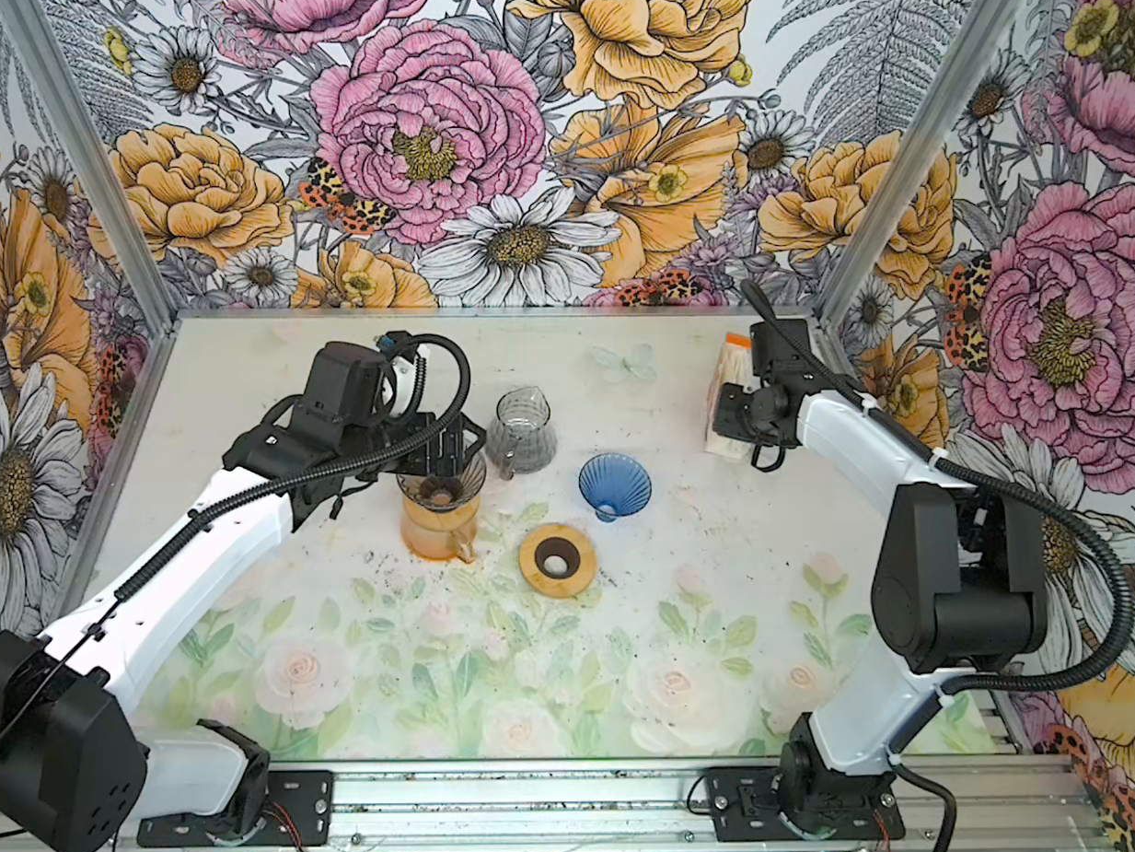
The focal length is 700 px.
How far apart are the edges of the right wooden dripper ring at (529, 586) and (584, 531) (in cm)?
11.0
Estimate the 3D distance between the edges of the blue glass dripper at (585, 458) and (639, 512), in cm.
10.6
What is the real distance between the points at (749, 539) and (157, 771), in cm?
76.2
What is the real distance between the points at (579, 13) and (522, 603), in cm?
76.1
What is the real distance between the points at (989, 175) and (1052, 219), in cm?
12.3
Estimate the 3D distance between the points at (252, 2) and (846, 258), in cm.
99.6
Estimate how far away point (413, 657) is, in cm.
86.5
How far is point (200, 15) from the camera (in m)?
0.891
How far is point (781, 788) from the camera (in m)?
0.740
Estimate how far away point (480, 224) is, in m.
1.137
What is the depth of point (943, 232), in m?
0.987
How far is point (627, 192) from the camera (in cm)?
109.4
